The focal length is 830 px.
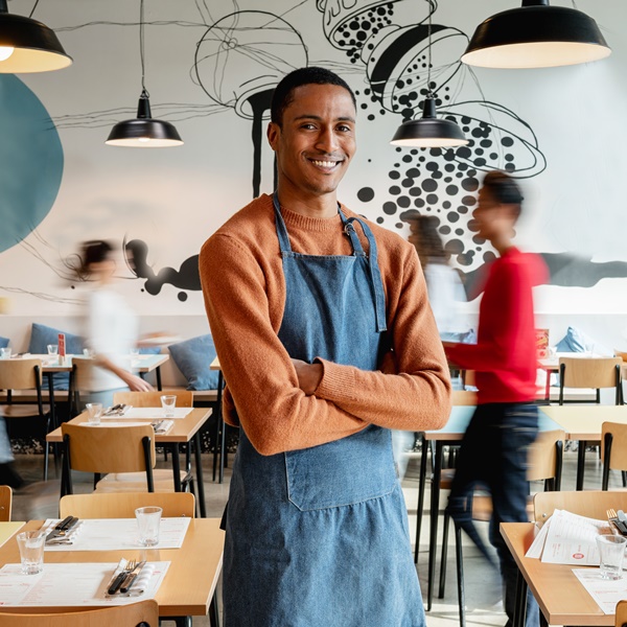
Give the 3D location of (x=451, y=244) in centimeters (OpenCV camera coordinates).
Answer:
(122, -61, 731)

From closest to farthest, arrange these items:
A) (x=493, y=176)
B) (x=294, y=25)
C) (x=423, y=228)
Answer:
(x=493, y=176), (x=423, y=228), (x=294, y=25)

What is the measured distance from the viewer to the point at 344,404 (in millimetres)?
1489

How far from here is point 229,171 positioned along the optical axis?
7.24 metres

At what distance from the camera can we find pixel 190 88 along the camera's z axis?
7.17 m

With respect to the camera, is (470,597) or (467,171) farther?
(467,171)

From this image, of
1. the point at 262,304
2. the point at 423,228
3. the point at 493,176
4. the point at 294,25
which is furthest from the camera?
the point at 294,25

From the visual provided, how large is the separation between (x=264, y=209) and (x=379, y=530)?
64 cm

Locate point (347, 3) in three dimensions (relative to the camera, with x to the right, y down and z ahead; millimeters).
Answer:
(292, -2667, 7133)

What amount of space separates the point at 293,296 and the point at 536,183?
6.13m

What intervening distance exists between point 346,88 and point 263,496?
0.79 m

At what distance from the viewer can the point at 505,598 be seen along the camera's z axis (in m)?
3.12

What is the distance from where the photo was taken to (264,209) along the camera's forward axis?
5.21 feet

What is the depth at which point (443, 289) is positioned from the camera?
4.86 m

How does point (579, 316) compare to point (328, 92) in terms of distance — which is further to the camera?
point (579, 316)

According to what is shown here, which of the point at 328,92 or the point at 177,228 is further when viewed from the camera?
the point at 177,228

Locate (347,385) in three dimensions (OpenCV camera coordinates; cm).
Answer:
(6, 13, 148)

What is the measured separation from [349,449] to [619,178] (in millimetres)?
6374

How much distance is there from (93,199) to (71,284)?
2.53ft

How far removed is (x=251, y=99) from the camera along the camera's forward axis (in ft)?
23.6

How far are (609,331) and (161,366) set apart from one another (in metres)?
3.86

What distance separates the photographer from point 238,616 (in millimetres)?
1545

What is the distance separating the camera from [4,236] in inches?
282
